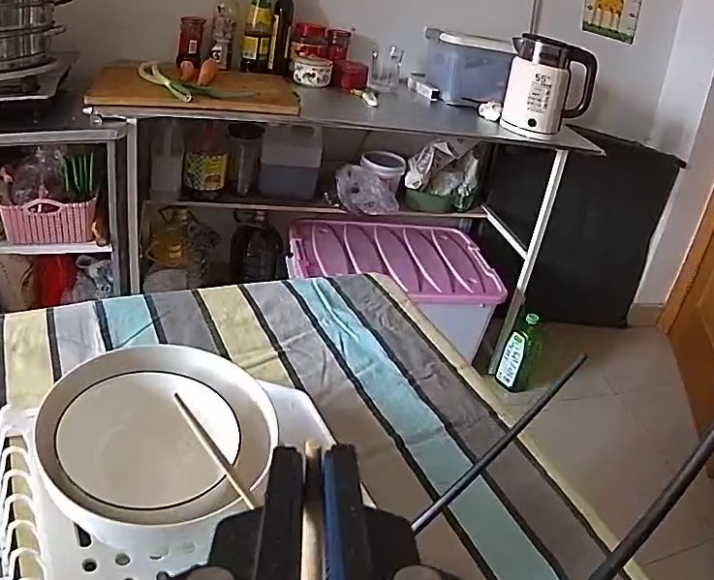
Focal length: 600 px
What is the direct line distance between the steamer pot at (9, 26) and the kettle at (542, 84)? 1.18 meters
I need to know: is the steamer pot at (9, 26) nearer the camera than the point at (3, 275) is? yes
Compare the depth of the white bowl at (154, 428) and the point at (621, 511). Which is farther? the point at (621, 511)
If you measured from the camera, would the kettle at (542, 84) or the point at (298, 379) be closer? the point at (298, 379)
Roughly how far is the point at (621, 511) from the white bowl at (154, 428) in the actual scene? 1.34 meters
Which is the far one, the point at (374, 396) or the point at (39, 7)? the point at (39, 7)
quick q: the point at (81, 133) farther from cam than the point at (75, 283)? no
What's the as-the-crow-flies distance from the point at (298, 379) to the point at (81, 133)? 0.79 meters
